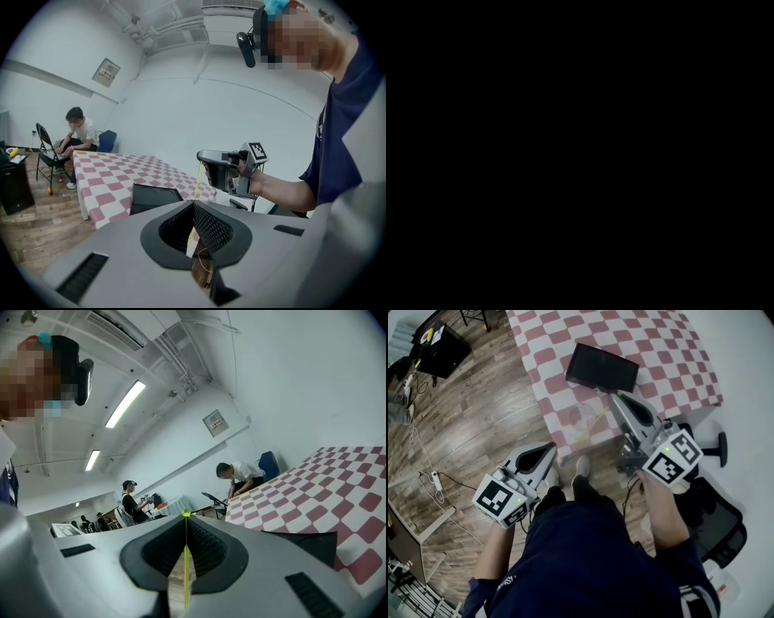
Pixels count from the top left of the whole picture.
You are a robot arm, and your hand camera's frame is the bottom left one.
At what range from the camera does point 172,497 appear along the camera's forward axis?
130.33 inches

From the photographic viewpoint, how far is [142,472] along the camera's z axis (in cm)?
352.5

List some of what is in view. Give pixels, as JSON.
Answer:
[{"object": "thin yellow star stick", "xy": [186, 564]}]

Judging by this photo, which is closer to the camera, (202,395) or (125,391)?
(125,391)

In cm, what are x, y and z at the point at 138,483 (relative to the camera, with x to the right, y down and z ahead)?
(-206.5, 75.8, 366.1)

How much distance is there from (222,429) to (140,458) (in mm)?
2842

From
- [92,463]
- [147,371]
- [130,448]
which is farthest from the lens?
[130,448]

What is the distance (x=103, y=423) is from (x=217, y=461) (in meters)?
3.235

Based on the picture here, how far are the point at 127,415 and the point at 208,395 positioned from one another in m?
2.230

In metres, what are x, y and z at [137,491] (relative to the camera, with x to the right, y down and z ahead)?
(-2.159, 1.113, 3.741)

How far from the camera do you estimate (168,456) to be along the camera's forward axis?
3075 millimetres

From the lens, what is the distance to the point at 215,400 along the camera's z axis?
7.883 feet

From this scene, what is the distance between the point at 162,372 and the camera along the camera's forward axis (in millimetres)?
1762

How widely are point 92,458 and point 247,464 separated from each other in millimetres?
3759

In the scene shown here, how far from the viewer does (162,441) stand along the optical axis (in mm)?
3074

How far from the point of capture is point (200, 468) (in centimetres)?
287.4

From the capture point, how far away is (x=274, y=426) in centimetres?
126.0

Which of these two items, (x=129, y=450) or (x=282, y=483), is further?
(x=129, y=450)
